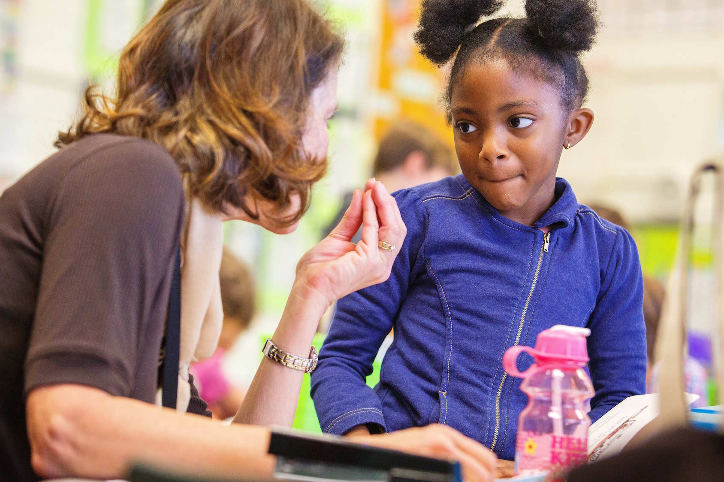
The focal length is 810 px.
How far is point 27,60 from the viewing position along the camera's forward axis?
3.12 m

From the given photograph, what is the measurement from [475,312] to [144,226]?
0.58 meters

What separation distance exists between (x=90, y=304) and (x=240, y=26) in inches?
17.4

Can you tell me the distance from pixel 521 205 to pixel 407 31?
377cm

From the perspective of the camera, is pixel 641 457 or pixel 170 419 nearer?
pixel 641 457

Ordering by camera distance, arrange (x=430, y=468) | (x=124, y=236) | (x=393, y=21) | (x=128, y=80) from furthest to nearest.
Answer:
(x=393, y=21), (x=128, y=80), (x=124, y=236), (x=430, y=468)

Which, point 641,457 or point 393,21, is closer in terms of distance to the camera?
point 641,457

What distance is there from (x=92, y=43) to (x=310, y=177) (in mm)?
2546

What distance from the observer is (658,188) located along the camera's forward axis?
5433mm

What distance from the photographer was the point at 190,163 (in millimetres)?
975

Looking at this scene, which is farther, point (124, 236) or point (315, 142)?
point (315, 142)

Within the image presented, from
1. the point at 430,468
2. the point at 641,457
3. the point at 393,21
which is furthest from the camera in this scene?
the point at 393,21

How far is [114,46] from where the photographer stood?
11.1 feet

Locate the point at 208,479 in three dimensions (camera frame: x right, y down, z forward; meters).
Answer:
(-0.12, 0.18, 0.61)

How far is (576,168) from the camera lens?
5.71 metres

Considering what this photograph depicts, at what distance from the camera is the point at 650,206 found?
17.9ft

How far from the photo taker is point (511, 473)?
107 centimetres

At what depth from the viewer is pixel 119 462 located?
79 cm

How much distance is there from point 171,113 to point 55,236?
0.24 metres

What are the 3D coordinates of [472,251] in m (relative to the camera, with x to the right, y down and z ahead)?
(0.17, 0.02, 1.29)

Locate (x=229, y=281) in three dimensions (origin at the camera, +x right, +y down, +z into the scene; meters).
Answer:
(-0.50, 0.15, 3.06)

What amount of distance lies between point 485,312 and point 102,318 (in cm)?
63

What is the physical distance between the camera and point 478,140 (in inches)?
50.5
